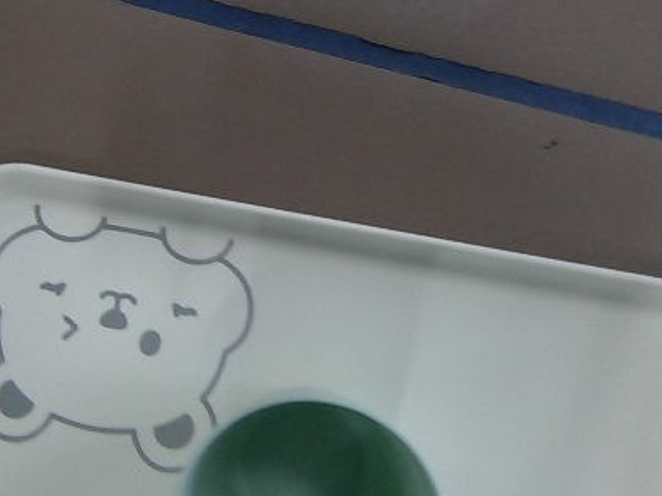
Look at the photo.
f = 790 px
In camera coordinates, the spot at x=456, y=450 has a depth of 307 mm.
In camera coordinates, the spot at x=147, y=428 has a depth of 300 mm.
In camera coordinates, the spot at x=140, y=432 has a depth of 300 mm.
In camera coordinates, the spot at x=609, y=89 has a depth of 315 mm.
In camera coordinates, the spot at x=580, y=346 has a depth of 310 mm.
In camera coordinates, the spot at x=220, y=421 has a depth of 302 mm.
